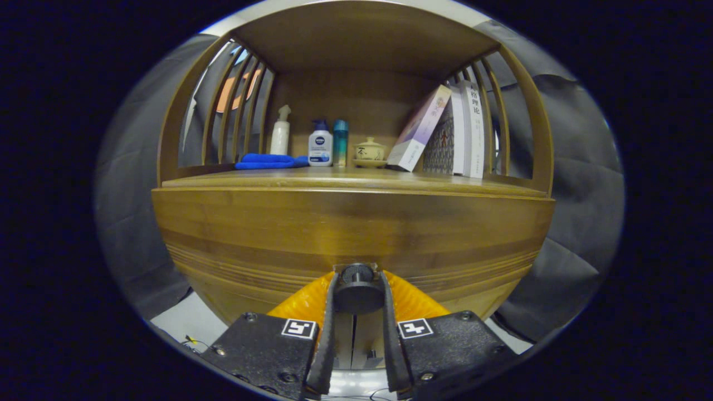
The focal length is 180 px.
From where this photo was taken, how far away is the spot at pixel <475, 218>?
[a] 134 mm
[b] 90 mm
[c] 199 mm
[a] 134 mm
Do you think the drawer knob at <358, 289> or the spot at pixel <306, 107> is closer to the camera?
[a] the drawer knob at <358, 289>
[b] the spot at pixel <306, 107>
[a] the drawer knob at <358, 289>
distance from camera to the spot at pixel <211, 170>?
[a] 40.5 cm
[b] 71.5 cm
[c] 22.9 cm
[c] 22.9 cm
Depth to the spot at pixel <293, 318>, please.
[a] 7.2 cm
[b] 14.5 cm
[a] 7.2 cm
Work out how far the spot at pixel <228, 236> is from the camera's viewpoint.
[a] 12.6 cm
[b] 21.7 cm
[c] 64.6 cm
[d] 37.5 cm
[a] 12.6 cm
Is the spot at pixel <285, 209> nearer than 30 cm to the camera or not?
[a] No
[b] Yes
[b] Yes
